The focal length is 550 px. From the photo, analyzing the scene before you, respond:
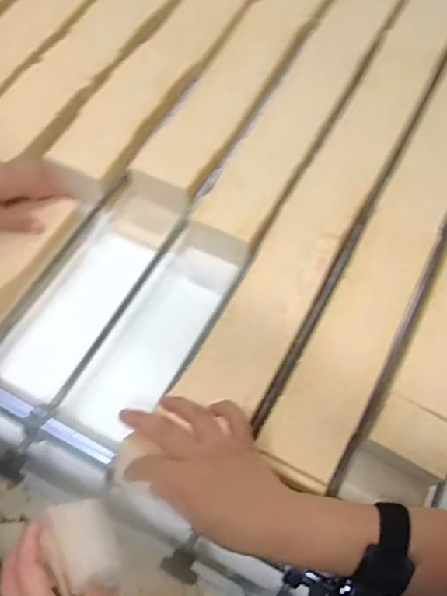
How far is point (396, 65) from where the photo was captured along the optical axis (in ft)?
2.429

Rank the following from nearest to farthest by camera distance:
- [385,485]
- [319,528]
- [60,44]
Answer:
[319,528], [385,485], [60,44]

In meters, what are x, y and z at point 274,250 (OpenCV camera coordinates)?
(0.054, -0.046, 0.620)

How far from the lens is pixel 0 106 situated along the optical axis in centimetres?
68.1

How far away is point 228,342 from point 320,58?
0.396m

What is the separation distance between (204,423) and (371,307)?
236 millimetres

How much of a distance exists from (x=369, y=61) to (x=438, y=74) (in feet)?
0.273

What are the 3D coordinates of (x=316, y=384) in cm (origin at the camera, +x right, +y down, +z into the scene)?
(8.9, 8.5, 52.8)

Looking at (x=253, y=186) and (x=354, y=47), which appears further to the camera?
(x=354, y=47)

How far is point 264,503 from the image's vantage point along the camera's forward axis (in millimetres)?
391

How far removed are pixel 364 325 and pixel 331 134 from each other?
25.2 cm

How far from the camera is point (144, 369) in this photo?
23.99 inches

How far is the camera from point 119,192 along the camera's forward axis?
665mm

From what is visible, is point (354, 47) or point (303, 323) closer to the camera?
point (303, 323)

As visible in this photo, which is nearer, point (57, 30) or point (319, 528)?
point (319, 528)

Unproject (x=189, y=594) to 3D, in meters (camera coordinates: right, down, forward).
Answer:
(-0.068, 0.600, 1.025)

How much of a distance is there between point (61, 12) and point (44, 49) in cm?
5.5

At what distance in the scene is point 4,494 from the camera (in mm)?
1106

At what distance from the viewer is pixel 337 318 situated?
0.575 m

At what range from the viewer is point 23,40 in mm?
729

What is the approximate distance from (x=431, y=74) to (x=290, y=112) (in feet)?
0.599

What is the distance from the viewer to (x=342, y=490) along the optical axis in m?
0.509

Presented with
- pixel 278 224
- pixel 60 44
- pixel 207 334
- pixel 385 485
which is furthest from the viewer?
pixel 60 44
